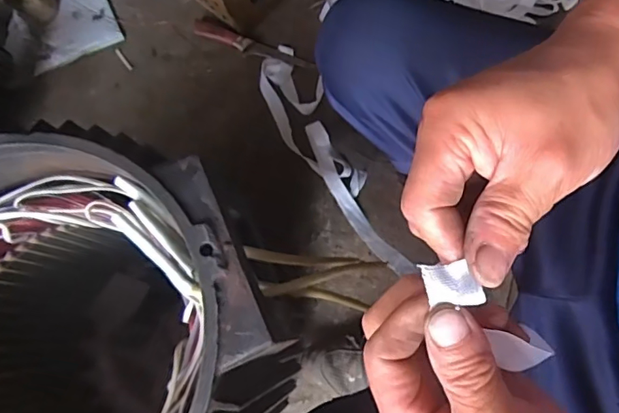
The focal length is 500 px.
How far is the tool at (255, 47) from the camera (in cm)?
93.9
